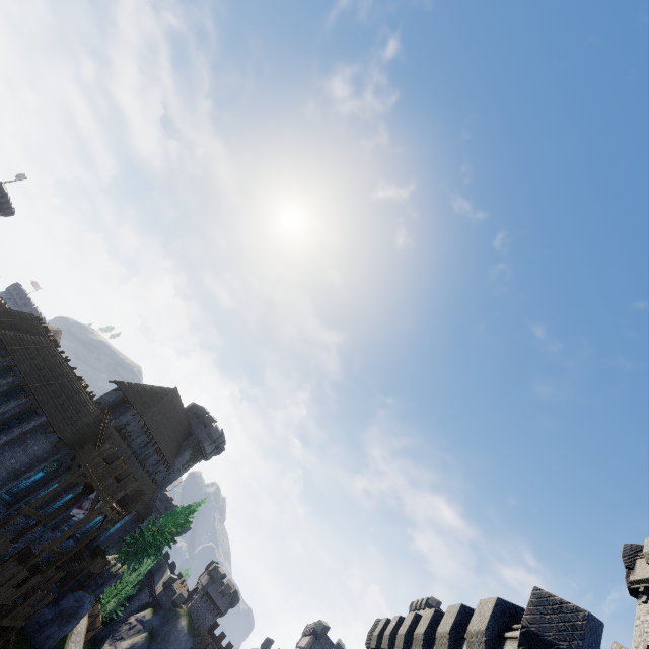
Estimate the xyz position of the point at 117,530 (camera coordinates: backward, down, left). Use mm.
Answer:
(-42344, 26928, 27060)

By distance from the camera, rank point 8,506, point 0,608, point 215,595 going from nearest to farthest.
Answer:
point 0,608 < point 8,506 < point 215,595

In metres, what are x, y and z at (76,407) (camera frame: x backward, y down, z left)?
(-29.77, 7.58, 22.74)

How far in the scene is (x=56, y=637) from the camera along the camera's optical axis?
36.0 meters

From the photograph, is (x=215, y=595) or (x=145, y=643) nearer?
(x=145, y=643)

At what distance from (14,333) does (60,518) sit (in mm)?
19454

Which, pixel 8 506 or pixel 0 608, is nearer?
pixel 0 608

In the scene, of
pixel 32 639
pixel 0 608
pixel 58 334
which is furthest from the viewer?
pixel 58 334

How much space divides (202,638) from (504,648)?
205 ft

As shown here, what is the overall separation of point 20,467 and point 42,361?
1061cm

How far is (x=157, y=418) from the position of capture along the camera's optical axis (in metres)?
41.2

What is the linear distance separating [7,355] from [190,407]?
27.2 metres

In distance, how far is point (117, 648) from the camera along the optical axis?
4578 cm

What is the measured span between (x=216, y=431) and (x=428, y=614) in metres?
43.3

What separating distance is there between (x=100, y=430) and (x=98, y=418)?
4.21 feet

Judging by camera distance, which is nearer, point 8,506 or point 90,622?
point 8,506

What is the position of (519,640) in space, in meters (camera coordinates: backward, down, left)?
(-8.88, 8.64, -5.34)

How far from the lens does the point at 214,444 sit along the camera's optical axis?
54.6 m

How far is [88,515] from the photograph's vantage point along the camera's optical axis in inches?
989

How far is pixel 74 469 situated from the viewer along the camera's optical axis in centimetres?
2727

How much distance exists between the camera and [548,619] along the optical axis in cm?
890

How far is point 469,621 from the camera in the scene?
13156 millimetres

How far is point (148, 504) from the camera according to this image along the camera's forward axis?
148 feet
